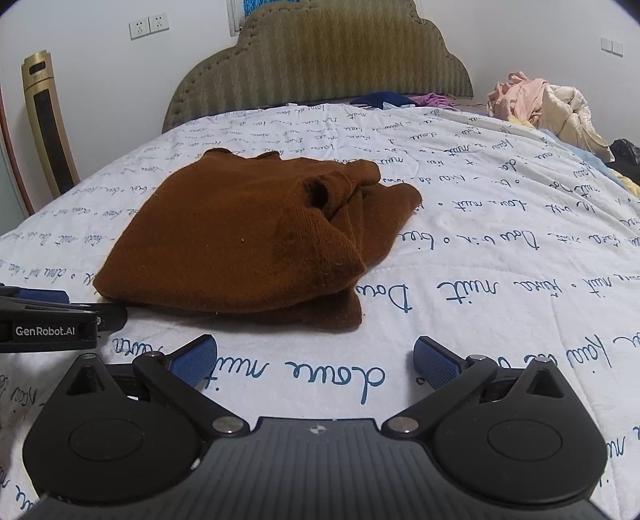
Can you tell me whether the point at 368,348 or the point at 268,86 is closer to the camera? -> the point at 368,348
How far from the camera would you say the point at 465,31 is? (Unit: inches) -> approximately 58.6 in
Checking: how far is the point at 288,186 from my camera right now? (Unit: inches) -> approximately 9.1 in
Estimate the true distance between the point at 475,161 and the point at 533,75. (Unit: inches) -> approximately 76.0 in
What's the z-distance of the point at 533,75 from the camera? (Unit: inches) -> approximately 50.7 in
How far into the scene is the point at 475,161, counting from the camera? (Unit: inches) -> approximately 14.6 in
